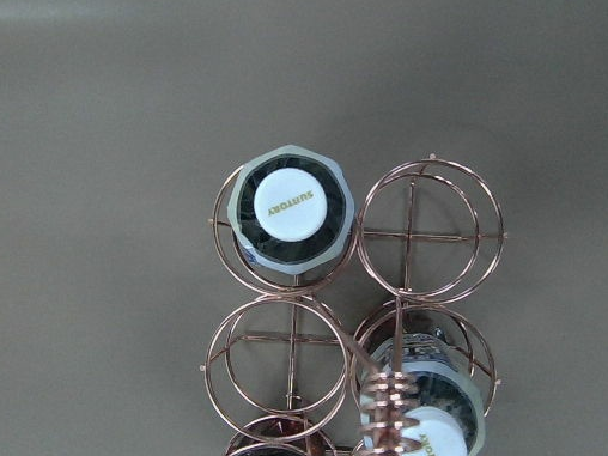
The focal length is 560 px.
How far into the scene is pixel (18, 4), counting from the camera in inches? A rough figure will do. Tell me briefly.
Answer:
The depth is 18 inches.
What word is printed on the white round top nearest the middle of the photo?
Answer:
SUNTORY
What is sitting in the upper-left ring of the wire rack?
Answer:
It is a bottle seen from above.
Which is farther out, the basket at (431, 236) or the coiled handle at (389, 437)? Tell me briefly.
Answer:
The basket sits farther back.
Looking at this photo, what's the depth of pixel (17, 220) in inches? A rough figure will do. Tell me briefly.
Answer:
Around 18 inches.
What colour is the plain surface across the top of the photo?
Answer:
Grey
